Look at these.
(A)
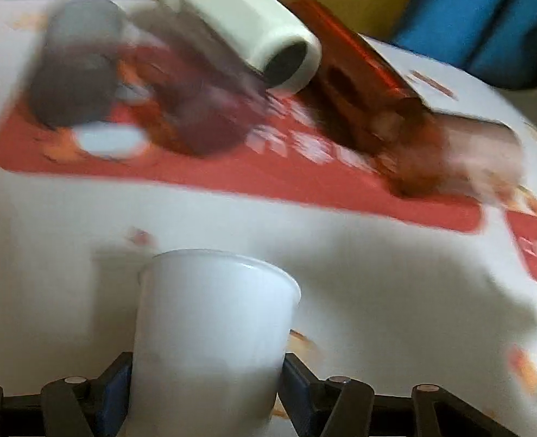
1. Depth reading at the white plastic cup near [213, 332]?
4.5 inches
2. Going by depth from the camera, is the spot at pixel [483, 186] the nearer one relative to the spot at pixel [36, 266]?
No
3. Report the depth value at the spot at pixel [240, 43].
10.7 inches
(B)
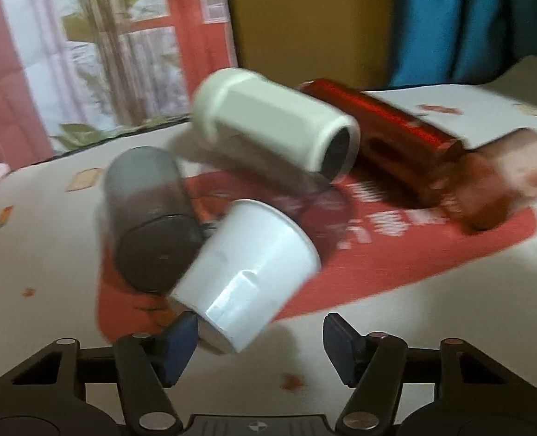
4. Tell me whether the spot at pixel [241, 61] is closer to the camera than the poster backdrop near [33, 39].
No
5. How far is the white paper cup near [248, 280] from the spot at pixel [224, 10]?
22.3 inches
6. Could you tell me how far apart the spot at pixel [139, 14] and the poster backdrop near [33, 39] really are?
7.5 inches
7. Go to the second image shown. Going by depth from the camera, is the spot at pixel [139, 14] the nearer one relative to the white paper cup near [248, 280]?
No
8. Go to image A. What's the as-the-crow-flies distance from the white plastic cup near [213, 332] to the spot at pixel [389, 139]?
8.9 inches
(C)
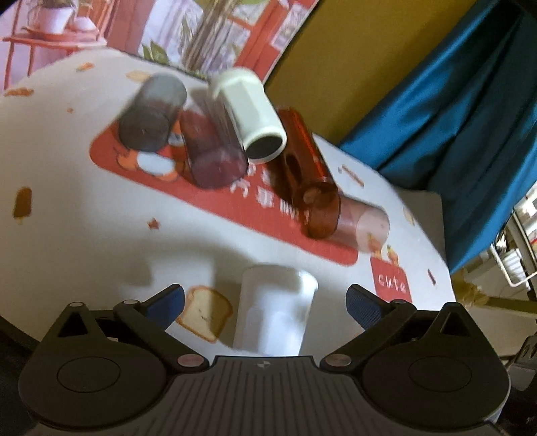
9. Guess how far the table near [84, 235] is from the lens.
6.8 inches
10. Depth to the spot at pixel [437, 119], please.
15.6 inches
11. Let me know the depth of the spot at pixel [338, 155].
19.9 inches
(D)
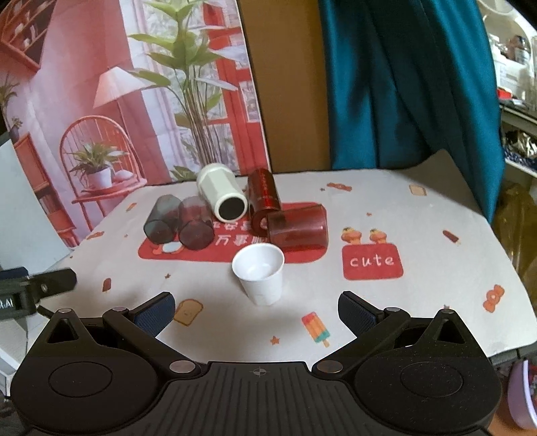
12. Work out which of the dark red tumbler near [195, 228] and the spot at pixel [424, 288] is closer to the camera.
The spot at pixel [424, 288]
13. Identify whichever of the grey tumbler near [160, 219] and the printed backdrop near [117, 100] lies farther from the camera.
The printed backdrop
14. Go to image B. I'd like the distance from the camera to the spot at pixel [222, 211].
10.8 inches
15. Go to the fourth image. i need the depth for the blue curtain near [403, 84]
14.4 inches
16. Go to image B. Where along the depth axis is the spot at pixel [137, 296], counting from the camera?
8.7 inches
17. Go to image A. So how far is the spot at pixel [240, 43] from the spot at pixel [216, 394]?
9.5 inches
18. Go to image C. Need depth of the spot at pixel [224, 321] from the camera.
7.7 inches
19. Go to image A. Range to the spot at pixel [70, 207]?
7.9 inches
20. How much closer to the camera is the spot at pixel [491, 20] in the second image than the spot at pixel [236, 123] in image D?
14.9 inches
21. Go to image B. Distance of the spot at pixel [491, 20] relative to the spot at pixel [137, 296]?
23.7 inches
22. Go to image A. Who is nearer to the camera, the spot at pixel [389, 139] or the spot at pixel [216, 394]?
The spot at pixel [216, 394]
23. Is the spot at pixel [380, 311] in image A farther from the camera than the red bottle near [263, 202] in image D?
No
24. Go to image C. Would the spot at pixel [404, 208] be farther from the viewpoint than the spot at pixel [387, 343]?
Yes
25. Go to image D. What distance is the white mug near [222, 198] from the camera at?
18.0 inches
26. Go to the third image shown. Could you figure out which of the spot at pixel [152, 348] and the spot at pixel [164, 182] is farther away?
The spot at pixel [164, 182]
